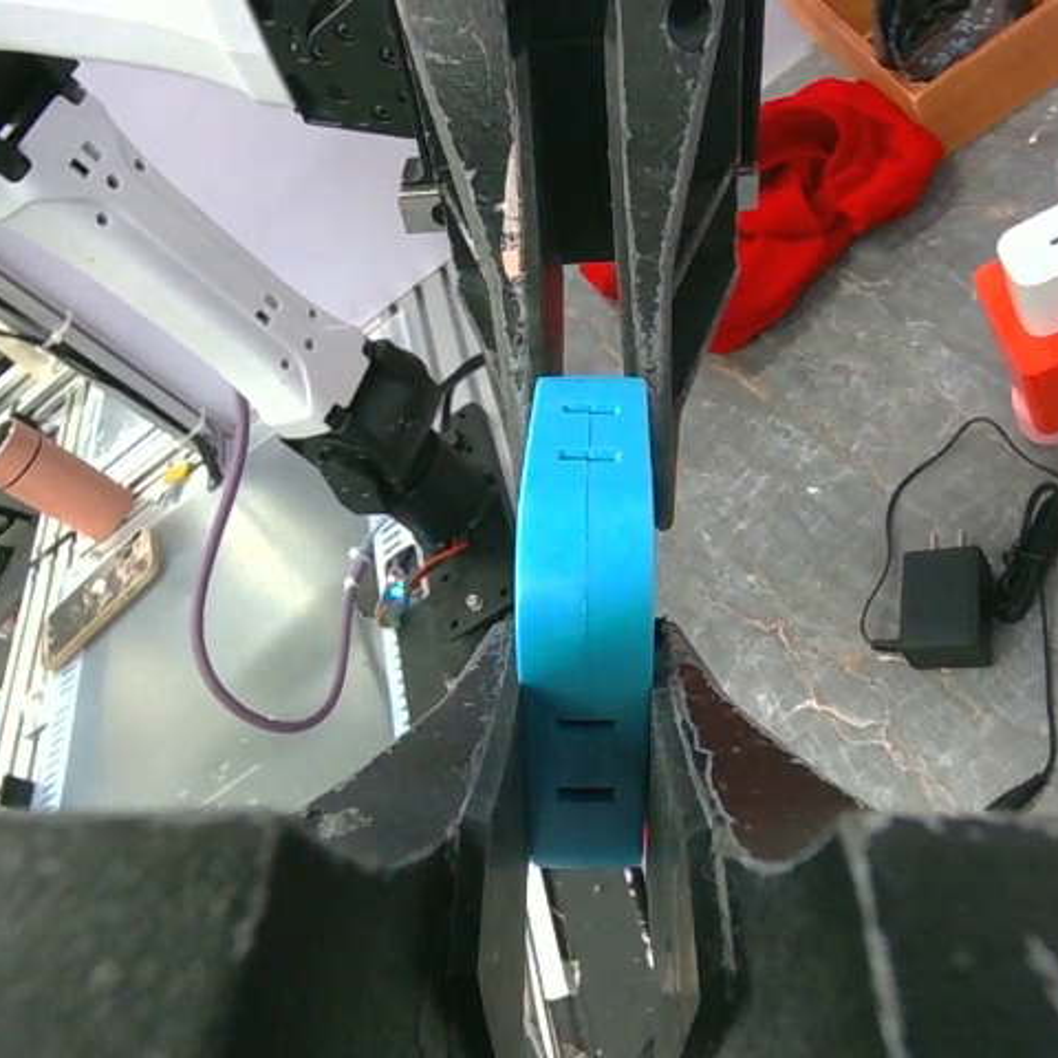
### How wide should I open the fingers to get around the plug near (946, 585)?
Something like 1.5 in.

### What depth does the camera see the plug near (946, 585) at?
16.5 in or so.

